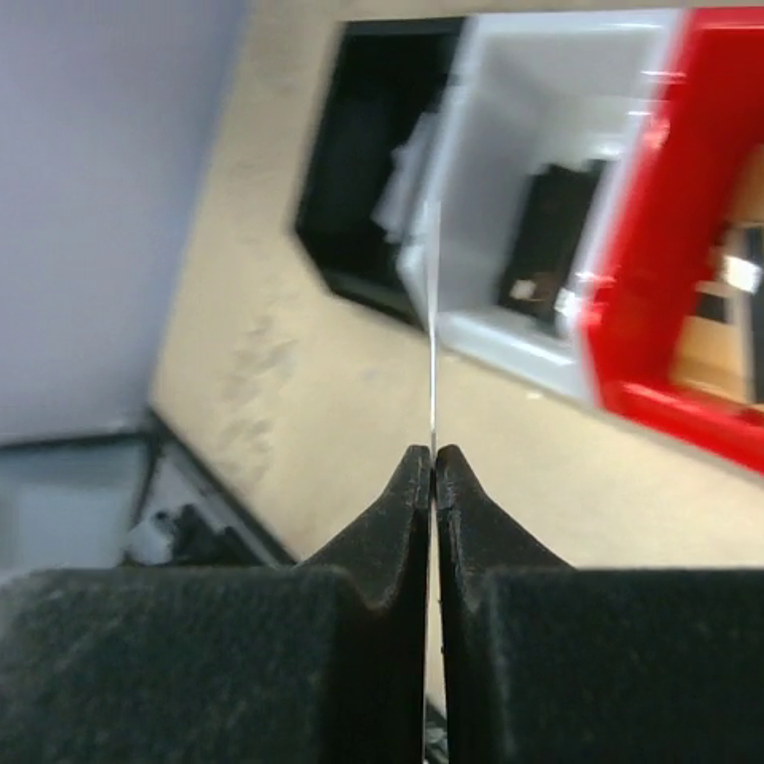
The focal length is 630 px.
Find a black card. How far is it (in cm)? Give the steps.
Location: (548, 239)
Edges: (523, 312), (570, 168)
Size in pixels = √((570 - 523)² + (312 - 168)²) = 151 px
True size ≈ 8.9 cm
Distance from the camera = focal length · true size / size in pixels = 630 · 8.9 / 151 = 37.1 cm
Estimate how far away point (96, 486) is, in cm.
79.6
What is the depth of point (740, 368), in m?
0.304
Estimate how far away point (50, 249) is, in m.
0.639
